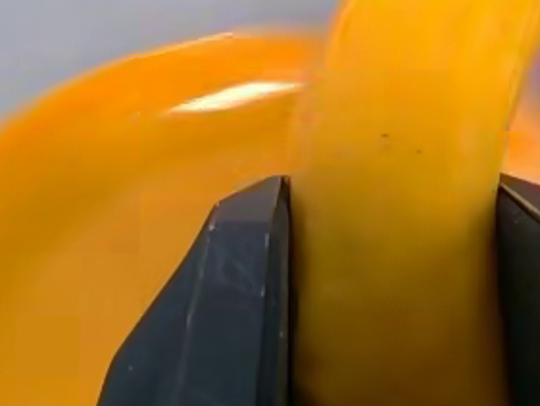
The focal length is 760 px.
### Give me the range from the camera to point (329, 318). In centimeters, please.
8.0 cm

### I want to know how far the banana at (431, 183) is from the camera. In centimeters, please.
7.9 cm

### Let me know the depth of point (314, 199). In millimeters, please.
83 mm

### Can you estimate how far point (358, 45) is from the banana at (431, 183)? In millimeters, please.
19 mm

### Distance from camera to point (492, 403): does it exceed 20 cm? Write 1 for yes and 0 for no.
0

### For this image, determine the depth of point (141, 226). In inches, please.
8.0 in

